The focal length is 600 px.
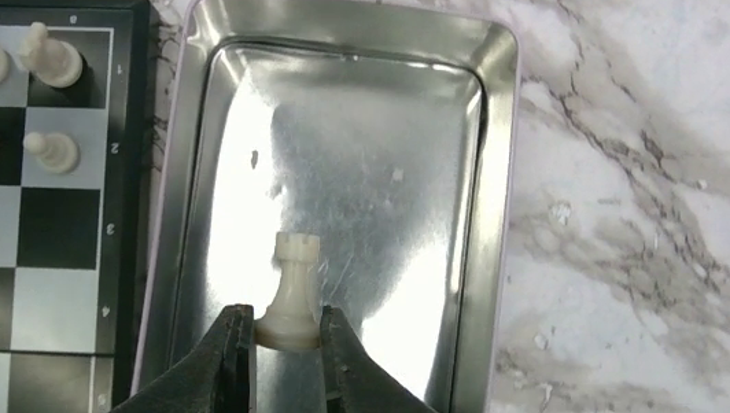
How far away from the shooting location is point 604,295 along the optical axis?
25.0 cm

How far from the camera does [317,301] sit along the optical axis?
9.38 inches

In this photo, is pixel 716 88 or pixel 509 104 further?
pixel 716 88

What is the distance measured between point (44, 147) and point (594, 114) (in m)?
0.217

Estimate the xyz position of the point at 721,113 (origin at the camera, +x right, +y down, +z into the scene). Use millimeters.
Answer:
(148, -38, 264)

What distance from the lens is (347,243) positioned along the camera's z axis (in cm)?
24.2

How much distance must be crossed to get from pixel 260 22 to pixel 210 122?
0.146 ft

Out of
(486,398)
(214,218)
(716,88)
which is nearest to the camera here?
(486,398)

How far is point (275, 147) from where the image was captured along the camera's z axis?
0.245 metres

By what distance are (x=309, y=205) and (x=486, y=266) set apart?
7.4cm

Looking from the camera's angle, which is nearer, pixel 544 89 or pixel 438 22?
pixel 438 22

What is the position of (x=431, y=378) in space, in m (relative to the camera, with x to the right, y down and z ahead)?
(0.026, 0.069, 0.237)

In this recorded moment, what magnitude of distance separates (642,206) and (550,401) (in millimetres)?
89

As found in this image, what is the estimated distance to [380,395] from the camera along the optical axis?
87mm

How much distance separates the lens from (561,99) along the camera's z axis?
0.259m

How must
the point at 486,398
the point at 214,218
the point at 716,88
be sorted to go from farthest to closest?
the point at 716,88
the point at 214,218
the point at 486,398

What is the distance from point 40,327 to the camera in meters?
0.215

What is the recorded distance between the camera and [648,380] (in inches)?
9.71

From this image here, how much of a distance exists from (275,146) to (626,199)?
0.480 feet

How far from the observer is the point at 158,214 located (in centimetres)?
19.3

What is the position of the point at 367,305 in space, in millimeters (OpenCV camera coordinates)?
(0, 40, 239)

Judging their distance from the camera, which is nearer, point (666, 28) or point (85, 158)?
point (85, 158)

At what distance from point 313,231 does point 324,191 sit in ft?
0.055
